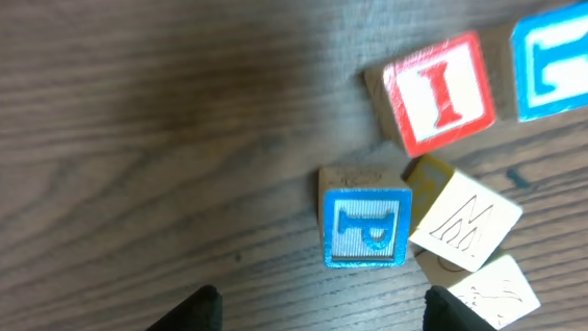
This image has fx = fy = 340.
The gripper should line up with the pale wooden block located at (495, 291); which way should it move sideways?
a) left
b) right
b)
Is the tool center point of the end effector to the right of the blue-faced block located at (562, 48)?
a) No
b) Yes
a)
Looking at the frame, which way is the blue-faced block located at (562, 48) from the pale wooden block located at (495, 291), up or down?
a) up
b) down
a)
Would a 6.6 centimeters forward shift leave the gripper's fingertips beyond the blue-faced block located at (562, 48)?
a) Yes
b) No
a)
